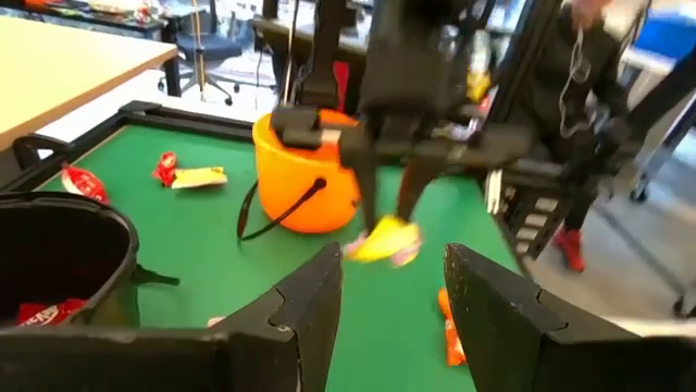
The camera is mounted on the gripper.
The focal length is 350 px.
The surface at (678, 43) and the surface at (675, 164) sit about one hundred one centimetres from each other.
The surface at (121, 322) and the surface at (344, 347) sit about twenty-one centimetres from each other.
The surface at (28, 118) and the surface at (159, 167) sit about twenty-six centimetres from each other.
